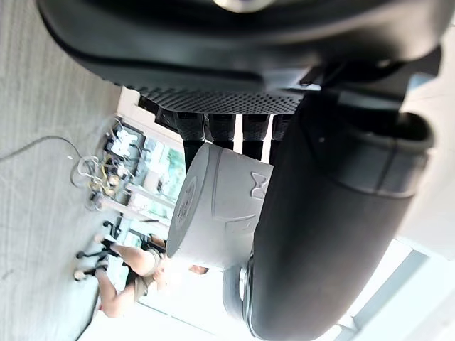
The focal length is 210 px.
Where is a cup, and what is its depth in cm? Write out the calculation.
Location: (220, 206)
Opposite edges: (203, 265), (233, 151)
Span in the image = √((233 - 203)² + (265 - 151)²) = 118 px
True span ≈ 5.8 cm
Distance = focal length · true span / span in the image = 210 · 5.8 / 118 = 10.3 cm
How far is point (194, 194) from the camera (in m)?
0.107
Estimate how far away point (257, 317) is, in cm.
7.4
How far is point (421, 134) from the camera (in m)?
0.045
